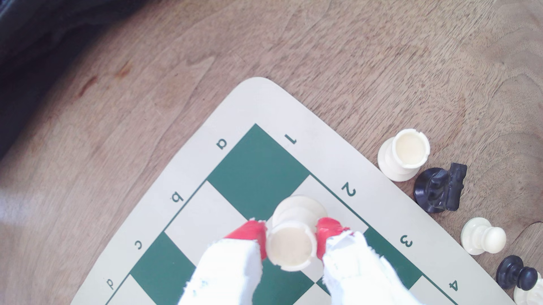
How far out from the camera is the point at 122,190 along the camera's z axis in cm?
18.3

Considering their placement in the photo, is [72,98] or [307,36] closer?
[307,36]

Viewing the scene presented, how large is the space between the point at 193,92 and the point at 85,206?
0.337 feet

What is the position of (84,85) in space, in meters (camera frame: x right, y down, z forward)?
(-0.142, -0.053, 0.203)

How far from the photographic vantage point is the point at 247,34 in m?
0.184

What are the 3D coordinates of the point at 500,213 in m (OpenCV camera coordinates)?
(0.111, 0.028, 0.145)

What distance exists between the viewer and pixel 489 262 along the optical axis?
14.3cm

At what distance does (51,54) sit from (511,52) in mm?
304

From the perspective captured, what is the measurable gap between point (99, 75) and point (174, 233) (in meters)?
0.123

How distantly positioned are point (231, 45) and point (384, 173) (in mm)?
107

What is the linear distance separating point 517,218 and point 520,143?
0.041 metres

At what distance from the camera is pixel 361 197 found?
0.158 meters

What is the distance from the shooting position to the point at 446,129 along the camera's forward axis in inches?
6.19

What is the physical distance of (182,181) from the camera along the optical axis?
176 millimetres

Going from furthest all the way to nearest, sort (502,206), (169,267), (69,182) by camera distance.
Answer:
(69,182) → (169,267) → (502,206)

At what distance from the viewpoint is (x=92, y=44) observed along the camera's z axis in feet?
0.687

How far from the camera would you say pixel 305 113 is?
0.556 ft

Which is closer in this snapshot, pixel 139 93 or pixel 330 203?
pixel 330 203

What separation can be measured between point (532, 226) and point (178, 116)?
20.9 cm

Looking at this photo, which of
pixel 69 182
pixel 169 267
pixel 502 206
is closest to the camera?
pixel 502 206

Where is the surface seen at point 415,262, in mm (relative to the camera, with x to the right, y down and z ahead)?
(62, 49, 149)

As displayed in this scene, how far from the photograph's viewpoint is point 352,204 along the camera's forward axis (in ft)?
0.521

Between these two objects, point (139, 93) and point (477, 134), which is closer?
point (477, 134)
